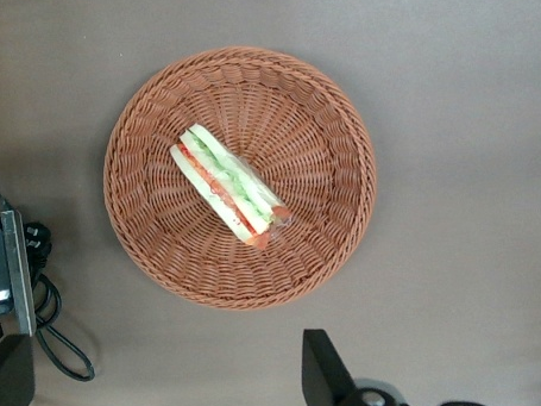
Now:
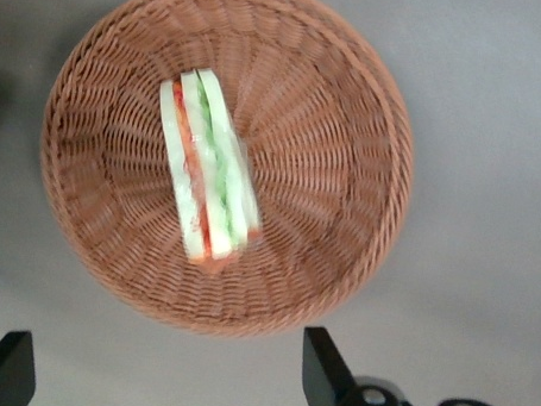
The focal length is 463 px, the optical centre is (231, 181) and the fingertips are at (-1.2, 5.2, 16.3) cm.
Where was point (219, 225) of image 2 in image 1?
[252, 214]
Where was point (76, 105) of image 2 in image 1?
[123, 192]
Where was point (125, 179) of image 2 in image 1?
[179, 225]
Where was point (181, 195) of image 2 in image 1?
[219, 209]
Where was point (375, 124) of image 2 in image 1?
[318, 99]
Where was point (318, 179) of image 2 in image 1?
[304, 153]
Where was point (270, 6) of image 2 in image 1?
[210, 65]
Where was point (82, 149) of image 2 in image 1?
[141, 220]
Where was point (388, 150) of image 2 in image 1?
[335, 110]
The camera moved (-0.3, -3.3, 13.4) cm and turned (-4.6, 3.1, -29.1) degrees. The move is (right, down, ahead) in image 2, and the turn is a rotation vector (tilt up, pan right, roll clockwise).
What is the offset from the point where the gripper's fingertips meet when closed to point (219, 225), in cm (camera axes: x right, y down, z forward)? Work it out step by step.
In image 1: (252, 214)
Lens distortion: small
Without the rotation = (252, 214) rotated by (4.6, -3.1, 29.1) degrees = (219, 178)
Parallax in y = 178 - 225 = -47 px
Pixels from centre = 178 - 181 = -3 px
Depth = (focal length * move down - pixels from centre * move ahead) / parallax = (463 * (-3.3) - (-3) * 13.4) / (-47) = (-1527.9 - (-40.2)) / (-47) = -1487.7 / (-47) = 31.7 cm
Right of the camera = (x - centre x) * depth / focal length = (219 - 231) * 31.7 / 463 = -0.8 cm
Down from the camera = (y - centre y) * depth / focal length = (225 - 181) * 31.7 / 463 = 3.0 cm
From the fingertips = (right, down, depth) - fingertips = (-0.8, 3.0, 31.7) - (-1.2, 5.2, 16.3) = (0.4, -2.2, 15.4) cm
Is that point where the fingertips would close? no
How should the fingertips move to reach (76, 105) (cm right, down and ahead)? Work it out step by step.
In image 1: (123, 192)
Lens distortion: small
Without the rotation = (123, 192) rotated by (4.6, -3.1, 29.1) degrees = (114, 95)
Parallax in x = 114 - 76 = 38 px
Pixels from centre = 114 - 231 = -117 px
Depth = (focal length * move right - pixels from centre * move ahead) / parallax = (463 * (-0.3) - (-117) * 13.4) / 38 = (-138.9 - (-1567.8)) / 38 = 1428.9 / 38 = 37.6 cm
Right of the camera = (x - centre x) * depth / focal length = (76 - 231) * 37.6 / 463 = -12.6 cm
Down from the camera = (y - centre y) * depth / focal length = (105 - 181) * 37.6 / 463 = -6.2 cm
From the fingertips = (right, down, depth) - fingertips = (-12.6, -6.2, 37.6) - (-1.2, 5.2, 16.3) = (-11.4, -11.4, 21.3) cm
Is that point where the fingertips would close? no
